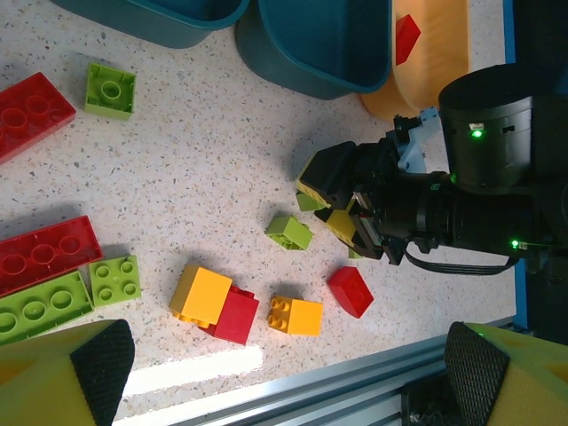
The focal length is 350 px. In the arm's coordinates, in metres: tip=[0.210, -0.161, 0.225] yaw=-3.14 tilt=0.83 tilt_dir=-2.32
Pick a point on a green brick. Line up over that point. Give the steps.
Green brick: pixel (115, 280)
Where the gripper would land: (129, 280)
Gap right in the picture ~ -0.009 m
Gap up in the picture ~ 0.000 m
Picture right, in the arm's axes = (cos(yaw), sin(yaw)) = (cos(-3.14), sin(-3.14)) = (-1.000, -0.002)
Picture up, in the arm's axes = (-sin(yaw), cos(yaw)) = (0.002, -1.000)
Move = gap right * picture right + gap up * picture up = -0.009 * (-1.000, -0.002) + 0.000 * (0.002, -1.000) = (0.009, 0.000) m
Goal = tip + move = (0.210, -0.161) + (0.009, 0.000) = (0.219, -0.161) m
Length of the move = sqrt(0.009**2 + 0.000**2) = 0.009 m
Lined up to begin with (within 0.02 m)? 0.009 < 0.02, so yes
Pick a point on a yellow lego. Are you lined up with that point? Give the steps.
Yellow lego: pixel (200, 295)
Where the gripper would land: (129, 280)
Gap right in the picture ~ 0.050 m
Gap up in the picture ~ -0.013 m
Picture right, in the arm's axes = (cos(yaw), sin(yaw)) = (cos(-3.14), sin(-3.14)) = (-1.000, -0.002)
Picture up, in the arm's axes = (-sin(yaw), cos(yaw)) = (0.002, -1.000)
Move = gap right * picture right + gap up * picture up = 0.050 * (-1.000, -0.002) + (-0.013) * (0.002, -1.000) = (-0.050, 0.013) m
Goal = tip + move = (0.210, -0.161) + (-0.050, 0.013) = (0.160, -0.148) m
Length of the move = sqrt((-0.050)**2 + 0.013**2) = 0.052 m
Lined up (within 0.02 m)? 0.052 >= 0.02, so no
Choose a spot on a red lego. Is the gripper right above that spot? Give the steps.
Red lego: pixel (38, 256)
Where the gripper would land: (129, 280)
Gap right in the picture ~ -0.056 m
Gap up in the picture ~ 0.017 m
Picture right, in the arm's axes = (cos(yaw), sin(yaw)) = (cos(-3.14), sin(-3.14)) = (-1.000, -0.002)
Picture up, in the arm's axes = (-sin(yaw), cos(yaw)) = (0.002, -1.000)
Move = gap right * picture right + gap up * picture up = -0.056 * (-1.000, -0.002) + 0.017 * (0.002, -1.000) = (0.056, -0.017) m
Goal = tip + move = (0.210, -0.161) + (0.056, -0.017) = (0.266, -0.178) m
Length of the move = sqrt(0.056**2 + (-0.017)**2) = 0.059 m
Lined up (within 0.02 m)? 0.059 >= 0.02, so no
